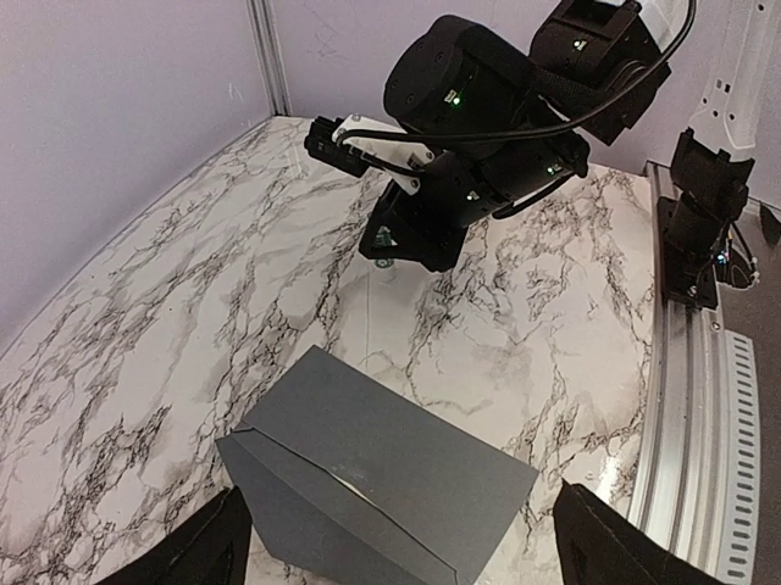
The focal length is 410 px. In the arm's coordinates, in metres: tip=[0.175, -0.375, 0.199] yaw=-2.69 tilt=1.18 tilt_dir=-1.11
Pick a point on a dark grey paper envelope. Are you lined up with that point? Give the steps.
Dark grey paper envelope: at (367, 490)
Spot straight below the gripper: (417, 574)
Error right in the image ≈ -0.033 m
Error up in the image ≈ 0.062 m
Image right, in the arm's axes = (cos(yaw), sin(yaw)) = (cos(-2.69), sin(-2.69)) = (-0.900, -0.436)
Image up, in the arm's axes = (-sin(yaw), cos(yaw)) = (0.436, -0.900)
Move = error right × image right + error up × image up = -0.033 × (-0.900, -0.436) + 0.062 × (0.436, -0.900) = (0.057, -0.041) m
New position = tip + move = (0.175, -0.375) + (0.057, -0.041) = (0.232, -0.416) m
Distance to move = √(0.057² + (-0.041)²) = 0.070 m
Lined up (within 0.02 m)? 0.070 ≥ 0.02, so no
